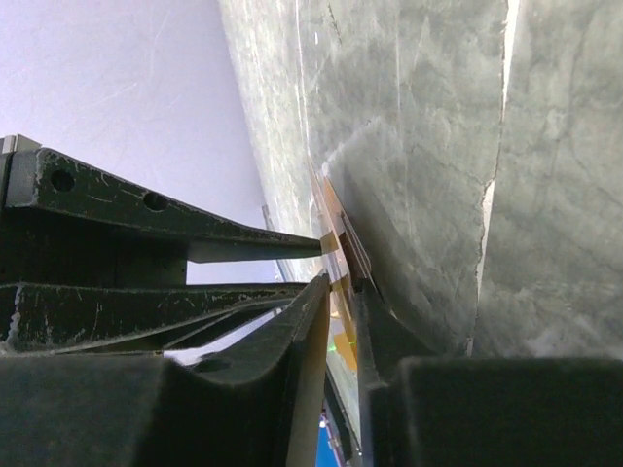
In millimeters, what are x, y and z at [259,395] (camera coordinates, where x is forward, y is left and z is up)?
(51, 6, -19)

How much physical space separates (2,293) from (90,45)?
0.461 meters

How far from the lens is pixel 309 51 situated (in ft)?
0.521

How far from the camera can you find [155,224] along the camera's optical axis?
17.1 centimetres

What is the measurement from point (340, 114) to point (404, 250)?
0.055m

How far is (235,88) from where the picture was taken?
0.568 m

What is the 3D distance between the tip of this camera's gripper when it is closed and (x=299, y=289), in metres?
0.045

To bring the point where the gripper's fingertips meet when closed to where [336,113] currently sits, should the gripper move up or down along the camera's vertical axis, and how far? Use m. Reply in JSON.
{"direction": "up", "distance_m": 0.060}

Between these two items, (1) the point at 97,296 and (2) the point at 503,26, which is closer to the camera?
(2) the point at 503,26

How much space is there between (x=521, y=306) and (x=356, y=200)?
8.9cm

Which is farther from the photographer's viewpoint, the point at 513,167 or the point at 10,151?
the point at 10,151

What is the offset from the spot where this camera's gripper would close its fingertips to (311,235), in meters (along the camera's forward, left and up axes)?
(0.129, 0.010, 0.016)

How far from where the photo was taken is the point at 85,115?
54.8cm

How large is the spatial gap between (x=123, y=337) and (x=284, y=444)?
0.357 ft

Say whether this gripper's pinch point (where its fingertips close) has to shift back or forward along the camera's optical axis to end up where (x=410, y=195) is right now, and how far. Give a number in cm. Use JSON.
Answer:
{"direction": "back", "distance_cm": 4.6}

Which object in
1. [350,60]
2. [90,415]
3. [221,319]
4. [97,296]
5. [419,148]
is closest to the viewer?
[90,415]

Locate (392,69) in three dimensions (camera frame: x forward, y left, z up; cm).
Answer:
(9.3, -1.8, 3.7)

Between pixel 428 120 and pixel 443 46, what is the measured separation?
0.051 ft

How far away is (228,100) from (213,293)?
18.03 inches

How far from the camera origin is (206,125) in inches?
23.33

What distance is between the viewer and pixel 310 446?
0.096 meters

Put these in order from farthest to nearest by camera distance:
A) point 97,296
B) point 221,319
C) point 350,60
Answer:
point 221,319 → point 97,296 → point 350,60

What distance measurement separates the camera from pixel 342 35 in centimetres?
11.9

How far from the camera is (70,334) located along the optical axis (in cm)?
14.6

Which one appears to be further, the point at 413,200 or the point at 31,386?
the point at 413,200

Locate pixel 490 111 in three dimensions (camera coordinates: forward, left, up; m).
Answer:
(0.063, -0.028, 0.019)

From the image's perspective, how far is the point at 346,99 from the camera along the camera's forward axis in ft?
0.433
